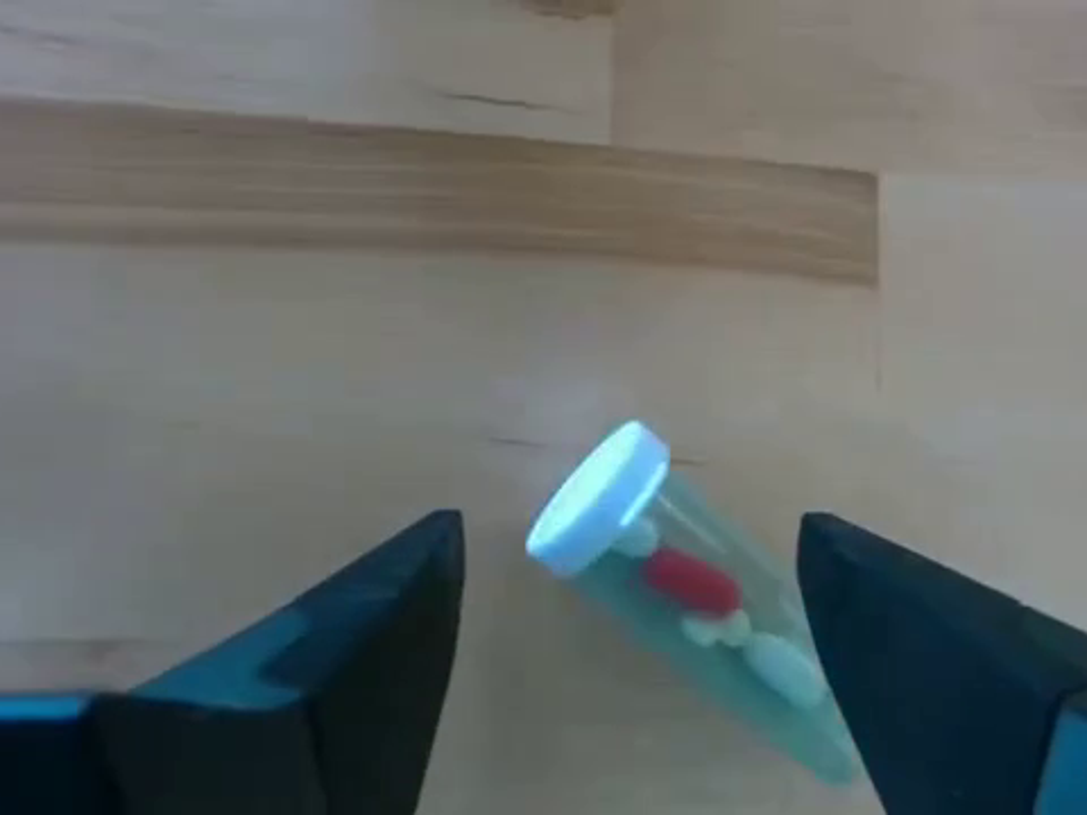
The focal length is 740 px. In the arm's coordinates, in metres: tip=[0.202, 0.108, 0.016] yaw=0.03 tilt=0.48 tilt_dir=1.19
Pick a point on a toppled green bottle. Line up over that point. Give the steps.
Toppled green bottle: at (698, 601)
Where the gripper would land: (630, 540)
Gap right in the image: about 0.015 m
Gap up in the image: about -0.011 m
Image right, in the arm's axes = (cos(yaw), sin(yaw)) = (cos(0.03), sin(0.03)) = (1.000, 0.030)
Image up, in the arm's axes = (-sin(yaw), cos(yaw)) = (-0.030, 1.000)
Move = gap right * image right + gap up * image up = 0.015 * (1.000, 0.030) + (-0.011) * (-0.030, 1.000) = (0.015, -0.011) m
Target = tip + move = (0.202, 0.108) + (0.015, -0.011) = (0.217, 0.097) m
Length of the move = sqrt(0.015^2 + (-0.011)^2) = 0.019 m
Lined up before the move (within 0.02 m)? 0.019 < 0.02, so yes
